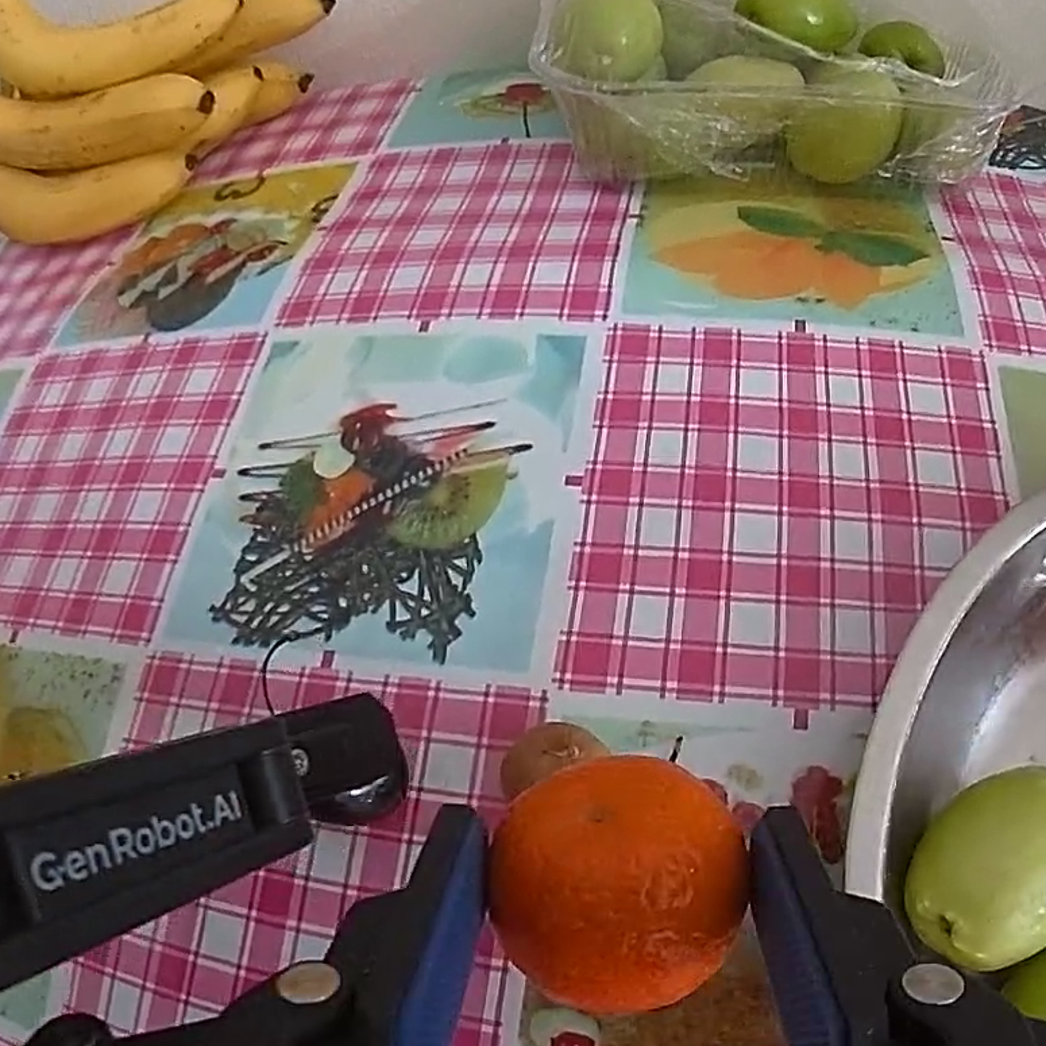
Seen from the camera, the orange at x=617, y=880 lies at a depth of 11 centimetres.
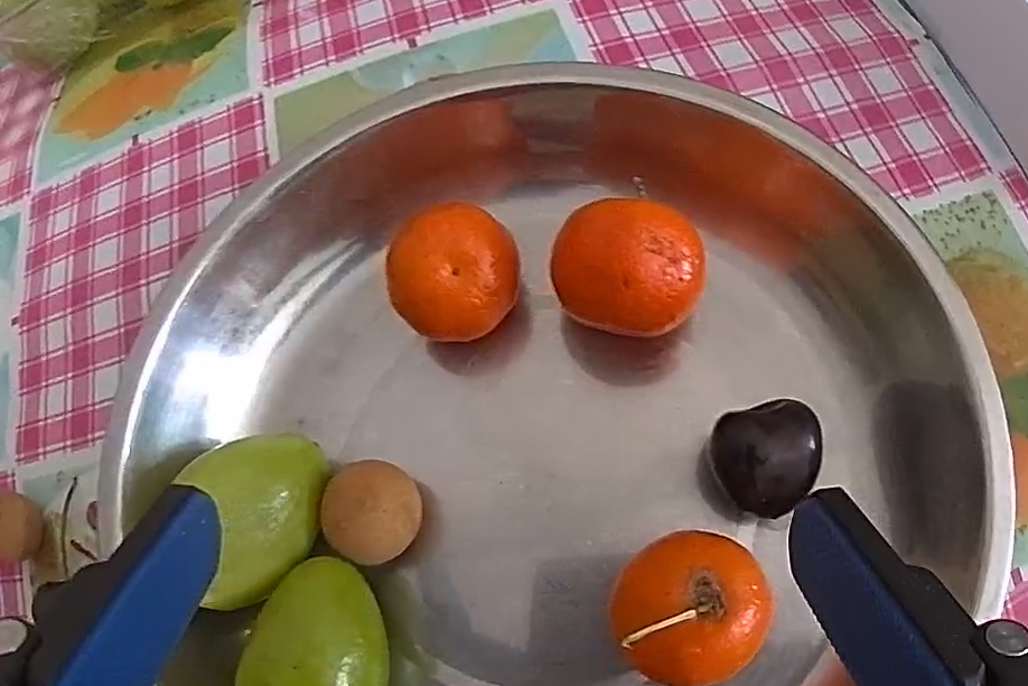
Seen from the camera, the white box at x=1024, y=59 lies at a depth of 18 centimetres.
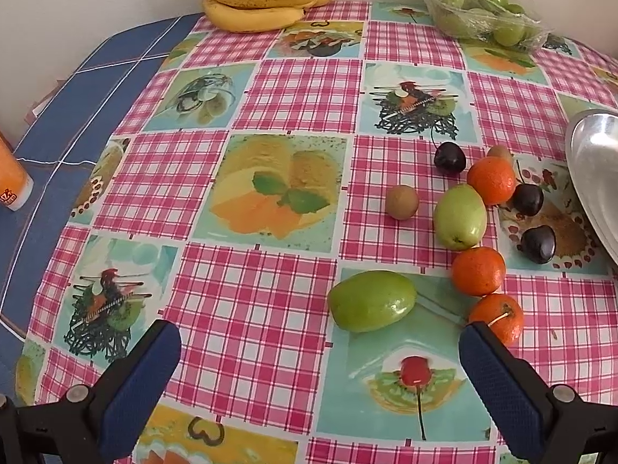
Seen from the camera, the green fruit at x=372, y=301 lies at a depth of 19 centimetres.
